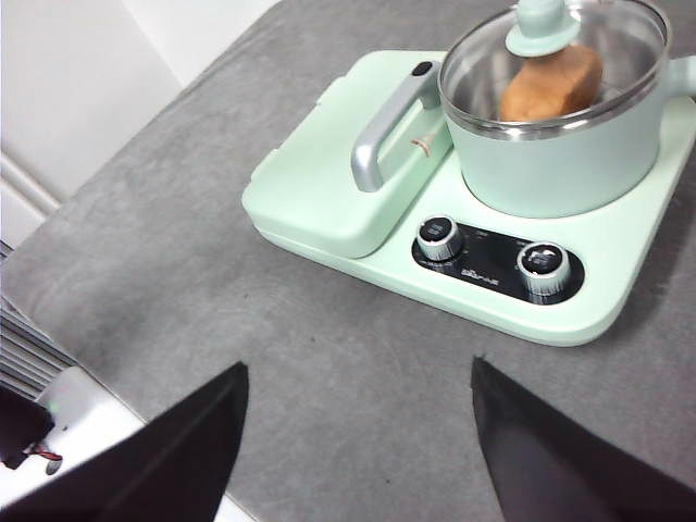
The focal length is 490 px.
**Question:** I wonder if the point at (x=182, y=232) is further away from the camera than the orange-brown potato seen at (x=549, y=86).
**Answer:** yep

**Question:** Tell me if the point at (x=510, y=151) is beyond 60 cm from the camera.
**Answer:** nope

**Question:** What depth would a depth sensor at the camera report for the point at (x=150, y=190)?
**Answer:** 74.0 cm

